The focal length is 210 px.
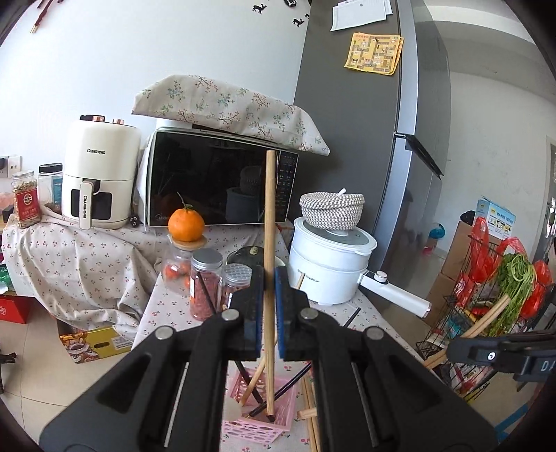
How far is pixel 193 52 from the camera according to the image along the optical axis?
0.635 meters

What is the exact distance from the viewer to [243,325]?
7.6cm

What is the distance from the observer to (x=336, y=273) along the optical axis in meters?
0.477

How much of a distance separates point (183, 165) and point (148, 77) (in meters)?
0.483

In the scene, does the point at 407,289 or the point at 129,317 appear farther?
the point at 407,289

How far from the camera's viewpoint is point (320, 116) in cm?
81.4

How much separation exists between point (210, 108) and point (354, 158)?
0.513 m

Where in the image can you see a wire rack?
[450, 325]

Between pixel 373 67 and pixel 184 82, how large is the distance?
654mm

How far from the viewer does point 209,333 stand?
6.7cm

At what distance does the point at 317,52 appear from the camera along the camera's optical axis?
2.558ft

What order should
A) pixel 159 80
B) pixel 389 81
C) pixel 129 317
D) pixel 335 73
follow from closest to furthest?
pixel 159 80 → pixel 129 317 → pixel 389 81 → pixel 335 73

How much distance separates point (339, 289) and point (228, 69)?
0.922 m

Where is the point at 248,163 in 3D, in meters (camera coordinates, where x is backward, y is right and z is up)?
(-0.588, -0.056, 0.156)

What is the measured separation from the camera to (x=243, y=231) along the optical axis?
71.0 centimetres

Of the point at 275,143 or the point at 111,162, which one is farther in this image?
the point at 275,143

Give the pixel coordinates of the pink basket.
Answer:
[259,422]

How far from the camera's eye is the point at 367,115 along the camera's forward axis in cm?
63.7

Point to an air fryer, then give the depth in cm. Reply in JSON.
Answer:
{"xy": [101, 174], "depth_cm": 40.9}

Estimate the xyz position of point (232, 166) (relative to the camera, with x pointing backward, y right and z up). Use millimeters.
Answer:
(-564, -99, 141)

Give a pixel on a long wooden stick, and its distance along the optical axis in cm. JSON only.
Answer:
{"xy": [269, 223], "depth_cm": 14.1}
